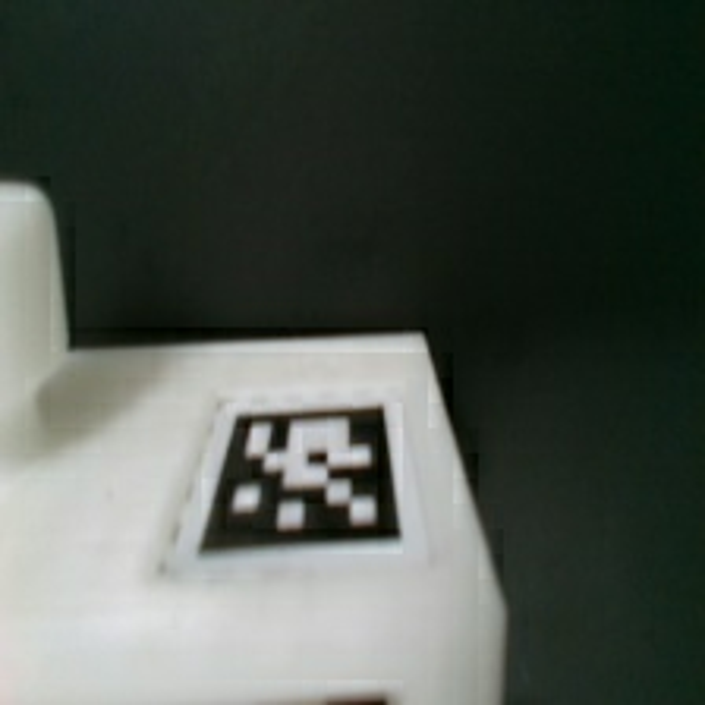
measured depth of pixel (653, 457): 9.1 centimeters
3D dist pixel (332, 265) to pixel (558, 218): 3.8 centimeters
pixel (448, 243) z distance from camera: 8.3 centimeters
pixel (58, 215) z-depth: 8.0 centimeters
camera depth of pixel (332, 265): 8.3 centimeters
